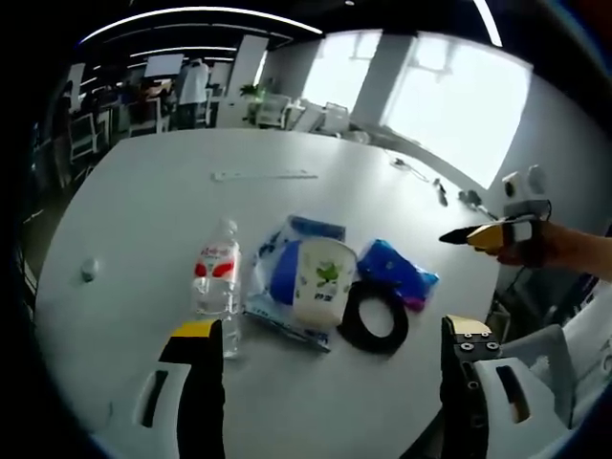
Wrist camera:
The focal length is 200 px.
width of the white paper cup, in m? Tell me briefly. Width-wise, the white paper cup comes in at 0.055 metres.
Please report the distance between the lens and the white paper cup. In m, please. Tell me briefly. Along the camera's viewing axis, the white paper cup is 0.207 metres out.
Compute the real length of the white paper cup. In m, please. Tell me briefly. Measured end to end, the white paper cup is approximately 0.098 metres.
